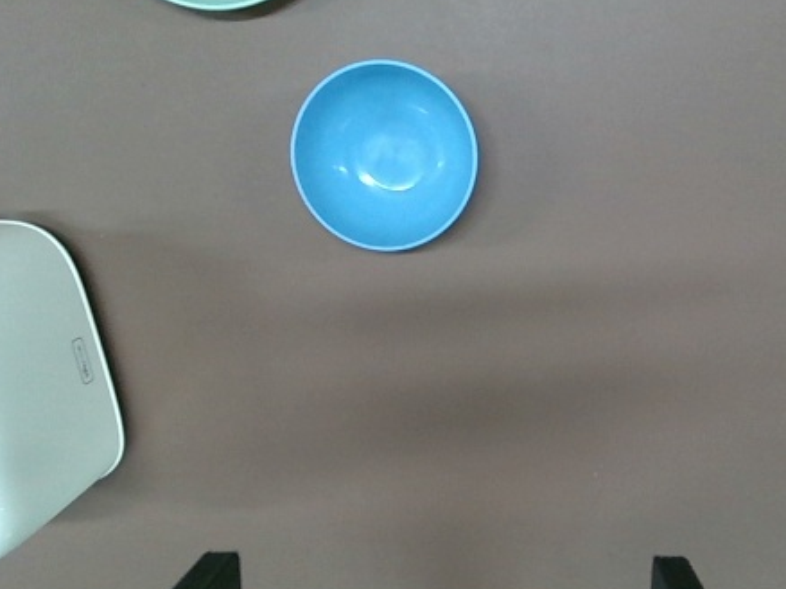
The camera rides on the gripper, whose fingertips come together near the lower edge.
<question>remaining end effector advance to the blue bowl at x=383, y=137, in cm? Format: JSON</question>
<answer>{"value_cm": 38.4}</answer>
<question>Looking through the wrist camera, do I go up or down to face the blue bowl at x=383, y=137 head-on? Format: JSON</question>
<answer>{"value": "up"}</answer>
<question>The blue bowl at x=383, y=137 sideways from the fingers: how far, in cm? Format: JSON Count left as positive.</question>
<answer>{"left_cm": 7.5}</answer>
